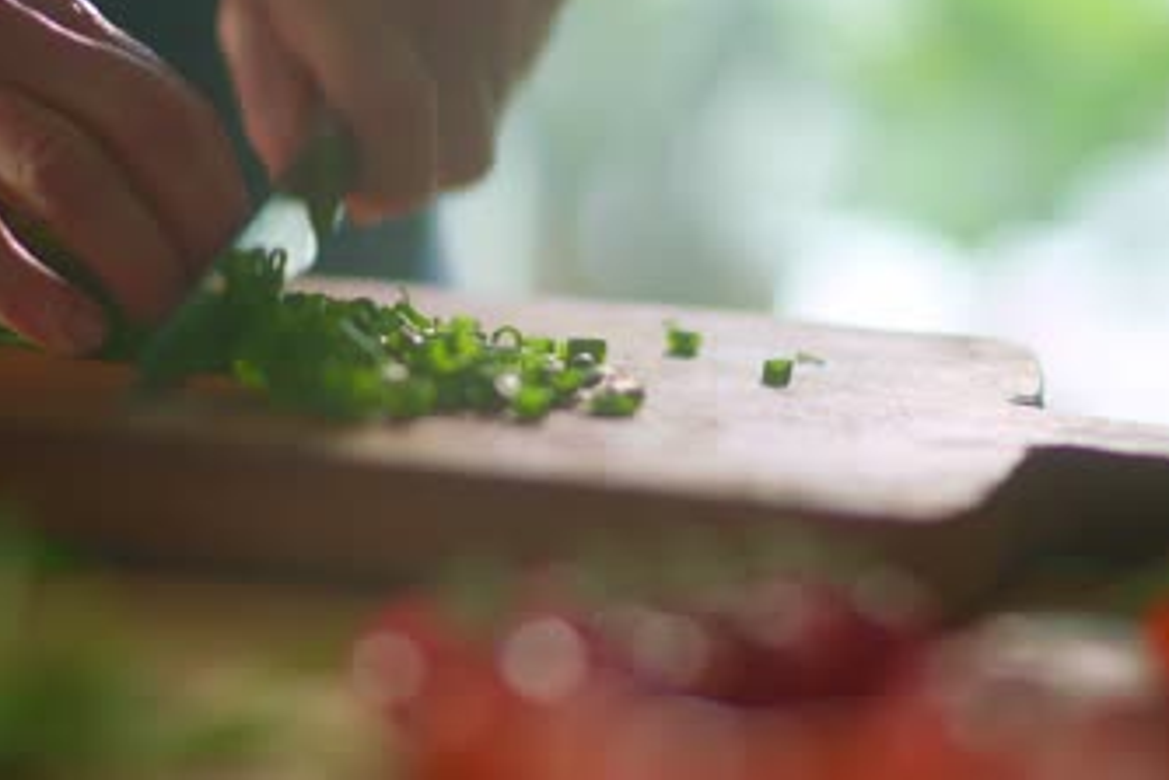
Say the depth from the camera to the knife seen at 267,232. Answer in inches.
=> Approximately 36.5 in.
